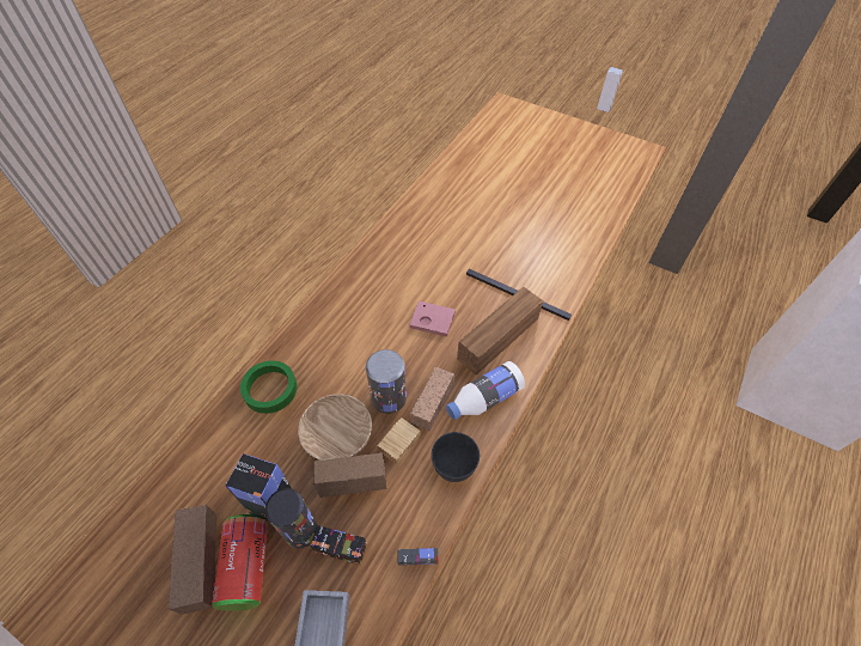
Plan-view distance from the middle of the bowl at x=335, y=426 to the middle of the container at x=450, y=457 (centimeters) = 21.1 cm
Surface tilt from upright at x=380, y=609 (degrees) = 90 deg
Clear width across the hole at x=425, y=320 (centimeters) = 2.3 cm
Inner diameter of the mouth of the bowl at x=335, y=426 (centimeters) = 12.1 cm
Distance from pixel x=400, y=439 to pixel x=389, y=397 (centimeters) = 7.5 cm
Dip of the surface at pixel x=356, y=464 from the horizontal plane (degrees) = 0 deg
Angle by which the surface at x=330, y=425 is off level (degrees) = 1 deg
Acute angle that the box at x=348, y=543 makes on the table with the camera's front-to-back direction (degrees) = 77 deg
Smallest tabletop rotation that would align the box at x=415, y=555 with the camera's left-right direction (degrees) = 2 deg
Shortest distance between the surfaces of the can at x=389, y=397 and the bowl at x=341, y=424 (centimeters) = 1.9 cm
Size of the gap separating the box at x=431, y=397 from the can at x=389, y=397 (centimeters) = 2.6 cm
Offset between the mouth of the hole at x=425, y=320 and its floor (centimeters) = 0.7 cm
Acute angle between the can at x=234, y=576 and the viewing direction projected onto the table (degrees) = 5 deg
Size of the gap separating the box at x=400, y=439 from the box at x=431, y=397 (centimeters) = 0.9 cm
